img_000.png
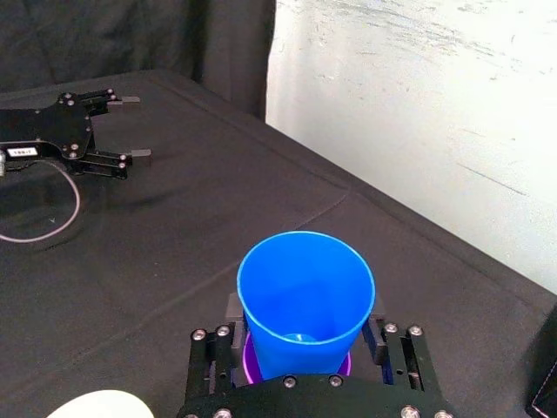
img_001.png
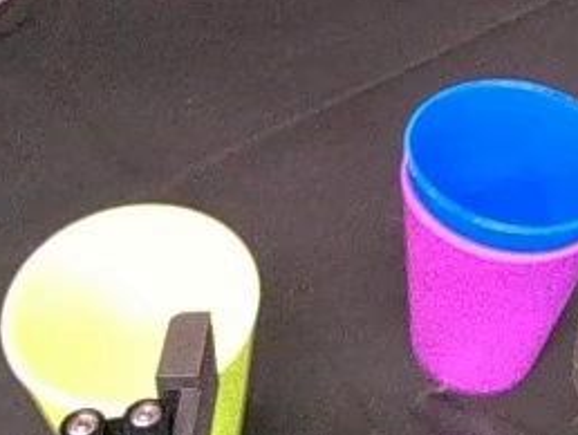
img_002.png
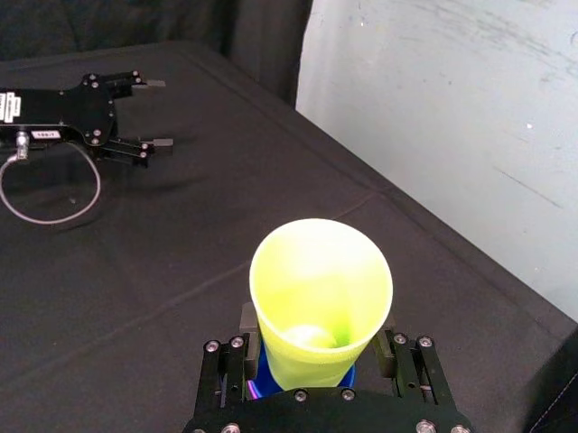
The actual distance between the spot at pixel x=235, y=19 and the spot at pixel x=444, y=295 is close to 717 millimetres.
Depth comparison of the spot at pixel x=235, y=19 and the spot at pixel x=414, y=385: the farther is the spot at pixel x=235, y=19.
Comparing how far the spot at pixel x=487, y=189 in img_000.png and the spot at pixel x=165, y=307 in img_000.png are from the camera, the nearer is the spot at pixel x=165, y=307 in img_000.png.
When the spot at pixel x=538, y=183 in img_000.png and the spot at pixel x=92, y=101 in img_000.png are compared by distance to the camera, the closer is the spot at pixel x=92, y=101 in img_000.png.
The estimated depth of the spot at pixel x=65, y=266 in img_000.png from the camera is 336 millimetres.
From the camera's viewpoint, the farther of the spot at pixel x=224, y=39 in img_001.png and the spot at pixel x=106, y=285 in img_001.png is the spot at pixel x=224, y=39 in img_001.png.
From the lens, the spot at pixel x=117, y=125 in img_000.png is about 560 millimetres away.
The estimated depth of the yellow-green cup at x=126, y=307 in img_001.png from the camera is 263 millimetres.
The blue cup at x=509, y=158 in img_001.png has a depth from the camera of 289 millimetres.
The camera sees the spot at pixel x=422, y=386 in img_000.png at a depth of 138 millimetres.
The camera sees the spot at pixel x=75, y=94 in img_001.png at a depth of 414 millimetres.
